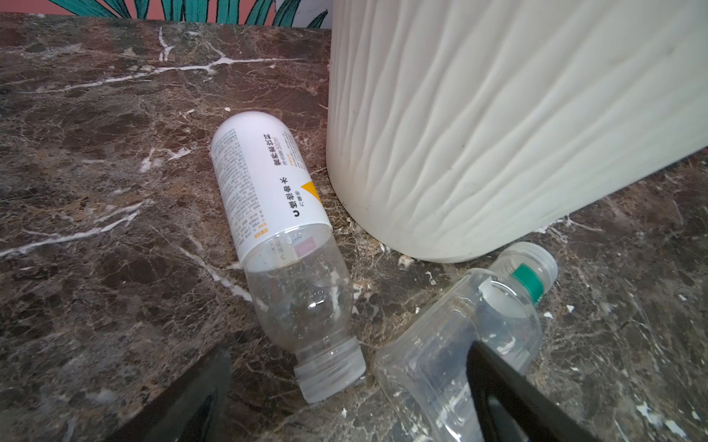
### How far into the scene is the spot at pixel (310, 21), counting from the camera? (in mm) Number only.
421

### How far into the scene is the spot at pixel (499, 269), counting from the camera? (in mm) Number only.
194

### How far into the scene is the spot at pixel (618, 338), counting from the camera? (in mm) Number only.
227

### How far into the scene is the spot at pixel (165, 104), counting from the camera? (in mm) Number only.
266

### How far into the scene is the spot at pixel (181, 365), counting from the camera? (in mm) Number only.
163

### How far into the scene is the spot at pixel (91, 144), counting from the camera? (in mm) Number only.
227

### At what distance from the camera does the spot at pixel (545, 287) appear? (in mm) Number only.
190

